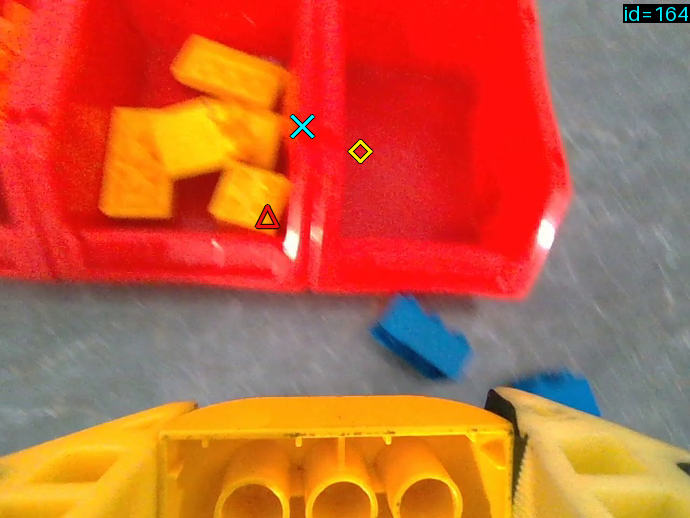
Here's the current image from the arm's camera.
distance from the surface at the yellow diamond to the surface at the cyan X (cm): 9.4
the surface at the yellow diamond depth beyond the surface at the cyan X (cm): 8.9
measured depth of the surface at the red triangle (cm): 21.4
